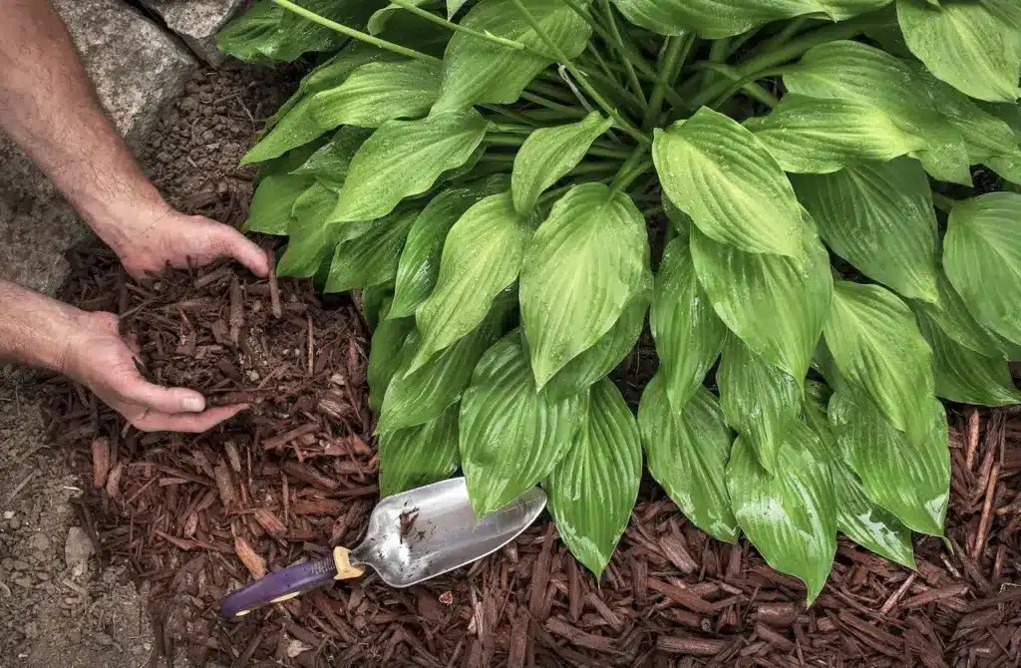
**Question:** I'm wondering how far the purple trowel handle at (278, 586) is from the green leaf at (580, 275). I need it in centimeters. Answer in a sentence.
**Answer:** Measured point to point, the green leaf at (580, 275) and the purple trowel handle at (278, 586) are 37.2 cm apart.

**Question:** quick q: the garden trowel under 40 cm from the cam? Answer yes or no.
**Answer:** No

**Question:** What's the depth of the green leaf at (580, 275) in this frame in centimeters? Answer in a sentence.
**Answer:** The green leaf at (580, 275) sits 72.7 cm from the camera.

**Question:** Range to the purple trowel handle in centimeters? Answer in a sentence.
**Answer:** From the viewpoint of this photo, the purple trowel handle is 81.4 cm away.

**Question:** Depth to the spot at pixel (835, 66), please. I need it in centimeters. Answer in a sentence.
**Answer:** The estimated depth of the spot at pixel (835, 66) from the camera is 75.6 cm.

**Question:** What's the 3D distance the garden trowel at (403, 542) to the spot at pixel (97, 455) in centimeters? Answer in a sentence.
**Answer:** Measured in 3D, the distance from the garden trowel at (403, 542) to the spot at pixel (97, 455) is 32.6 cm.

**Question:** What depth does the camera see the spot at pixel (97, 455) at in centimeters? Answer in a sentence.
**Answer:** The z-distance from the camera to the spot at pixel (97, 455) is 93.0 cm.

